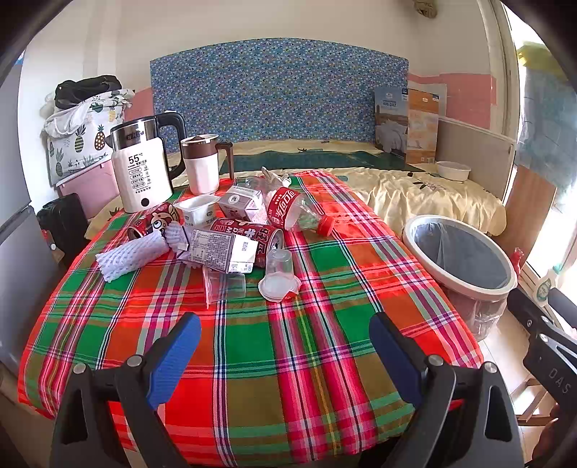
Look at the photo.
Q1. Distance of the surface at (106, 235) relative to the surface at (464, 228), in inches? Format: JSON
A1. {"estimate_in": 30.0}

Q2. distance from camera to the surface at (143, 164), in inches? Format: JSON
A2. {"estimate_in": 15.4}

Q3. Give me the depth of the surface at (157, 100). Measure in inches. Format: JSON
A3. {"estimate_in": 45.1}

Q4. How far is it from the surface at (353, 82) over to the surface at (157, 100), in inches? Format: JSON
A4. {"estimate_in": 57.3}

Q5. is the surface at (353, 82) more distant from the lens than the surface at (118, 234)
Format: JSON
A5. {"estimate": true}

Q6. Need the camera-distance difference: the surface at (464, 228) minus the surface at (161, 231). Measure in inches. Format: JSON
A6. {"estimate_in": 2.2}

